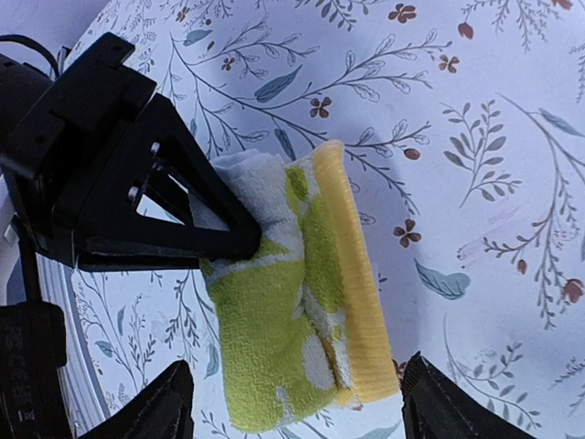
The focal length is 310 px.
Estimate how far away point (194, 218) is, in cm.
14.1
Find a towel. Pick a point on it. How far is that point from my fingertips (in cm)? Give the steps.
Where the fingertips would meet: at (298, 377), depth ≈ 9.3 cm
Towel: at (303, 338), depth ≈ 12.4 cm
Forward = object depth - fingertip depth = 12.4 - 9.3 = 3.1 cm
Right of the fingertips ≈ 0.3 cm
Down from the fingertips ≈ -0.1 cm
Straight-line distance = √(forward² + right² + down²) = √(3.1² + 0.3² + (-0.1)²) = 3.1 cm
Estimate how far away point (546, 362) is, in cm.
10.1
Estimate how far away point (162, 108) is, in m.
0.11
